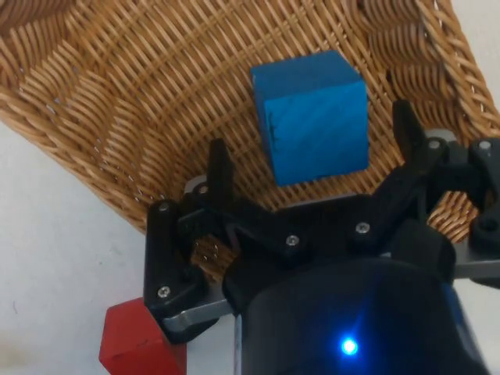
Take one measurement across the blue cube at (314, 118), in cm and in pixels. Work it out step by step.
Actual size: about 6.7 cm
Edges: (302, 57), (326, 176)
Apparent size = sqrt((326 - 302)^2 + (176 - 57)^2) = 121 px
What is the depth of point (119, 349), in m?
0.35
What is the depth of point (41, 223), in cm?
32.9
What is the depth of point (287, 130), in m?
0.23
